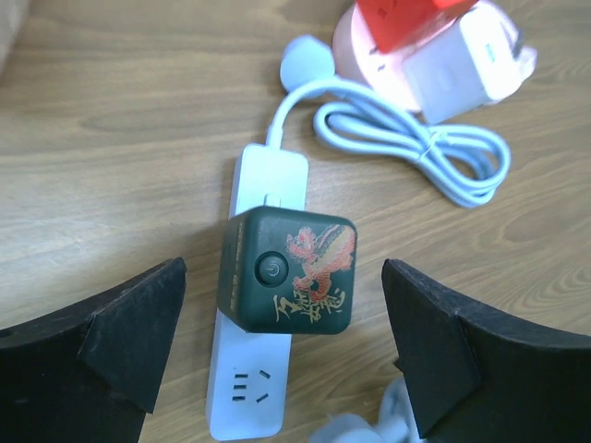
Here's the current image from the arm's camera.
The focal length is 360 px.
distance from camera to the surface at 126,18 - 22.1 centimetres.
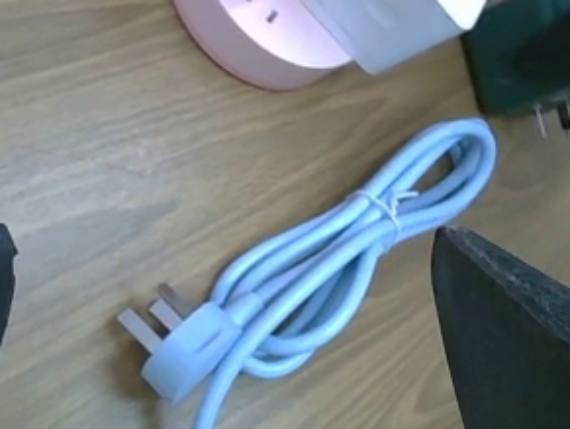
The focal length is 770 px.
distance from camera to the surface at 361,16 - 31.6 centimetres.
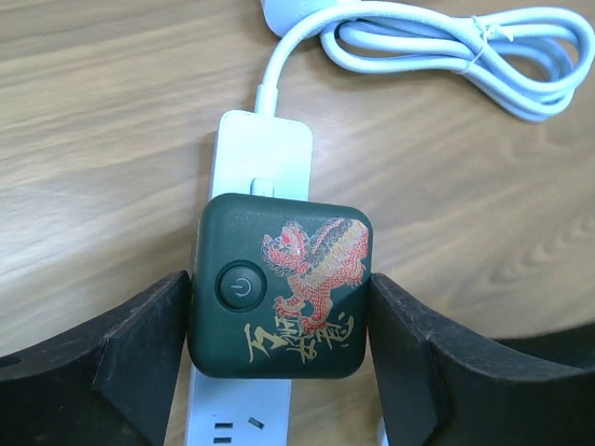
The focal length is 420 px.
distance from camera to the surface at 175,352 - 12.8 centimetres.
